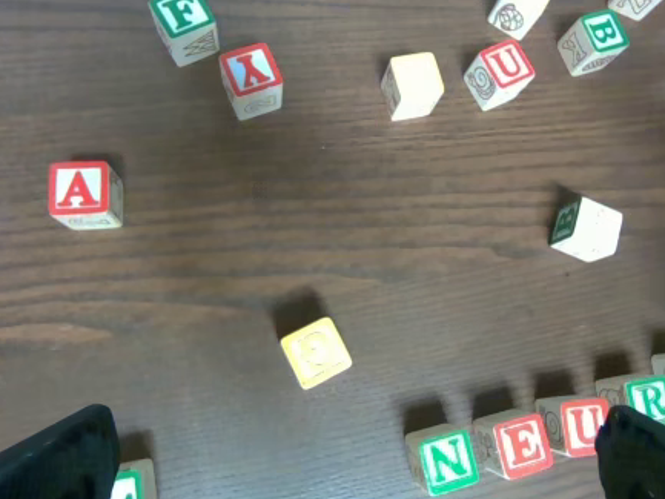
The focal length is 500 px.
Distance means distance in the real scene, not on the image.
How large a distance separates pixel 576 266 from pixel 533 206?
0.165ft

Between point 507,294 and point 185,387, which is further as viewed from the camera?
point 507,294

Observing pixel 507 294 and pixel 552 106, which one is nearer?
pixel 507 294

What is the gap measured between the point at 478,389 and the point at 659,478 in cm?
24.5

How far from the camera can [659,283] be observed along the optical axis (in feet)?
1.111

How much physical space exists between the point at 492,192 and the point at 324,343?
0.159 m

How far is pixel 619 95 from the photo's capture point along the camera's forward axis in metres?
0.368

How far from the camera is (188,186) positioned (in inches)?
12.28

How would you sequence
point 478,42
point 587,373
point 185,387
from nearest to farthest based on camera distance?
point 185,387 < point 587,373 < point 478,42

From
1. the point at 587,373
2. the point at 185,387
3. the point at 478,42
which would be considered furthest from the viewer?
the point at 478,42

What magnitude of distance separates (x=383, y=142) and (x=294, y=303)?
123mm

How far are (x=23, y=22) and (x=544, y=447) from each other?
0.408 metres

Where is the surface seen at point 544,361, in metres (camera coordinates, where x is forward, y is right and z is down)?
(0.316, 0.137, 0.073)

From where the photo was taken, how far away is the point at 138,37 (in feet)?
1.082

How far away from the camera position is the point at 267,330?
0.980ft

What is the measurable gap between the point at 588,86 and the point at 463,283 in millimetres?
186

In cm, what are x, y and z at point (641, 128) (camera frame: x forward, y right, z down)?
(36.5, 23.2, -9.1)

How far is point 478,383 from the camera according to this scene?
1.009 feet

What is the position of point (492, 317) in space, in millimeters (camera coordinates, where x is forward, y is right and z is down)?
(318, 103, 44)

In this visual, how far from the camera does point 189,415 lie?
0.283 meters

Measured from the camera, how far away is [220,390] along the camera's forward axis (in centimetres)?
28.8

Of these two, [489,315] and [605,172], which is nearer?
[489,315]

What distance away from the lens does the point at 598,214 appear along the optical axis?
0.310 meters
